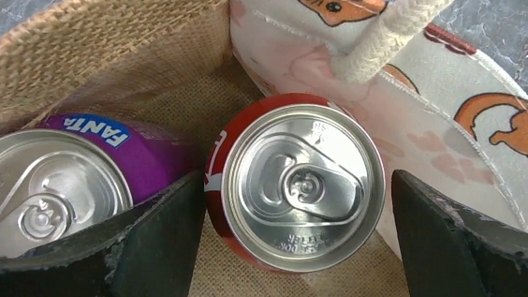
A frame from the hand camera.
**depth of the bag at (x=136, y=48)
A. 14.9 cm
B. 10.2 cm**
B. 10.2 cm

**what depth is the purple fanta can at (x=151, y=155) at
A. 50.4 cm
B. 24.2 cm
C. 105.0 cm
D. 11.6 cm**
D. 11.6 cm

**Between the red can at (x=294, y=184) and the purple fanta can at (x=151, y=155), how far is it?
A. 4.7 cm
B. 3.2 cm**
A. 4.7 cm

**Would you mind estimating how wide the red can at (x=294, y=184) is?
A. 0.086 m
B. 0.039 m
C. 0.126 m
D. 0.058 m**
D. 0.058 m

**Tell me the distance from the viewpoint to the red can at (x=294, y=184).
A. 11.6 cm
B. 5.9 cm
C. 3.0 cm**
A. 11.6 cm

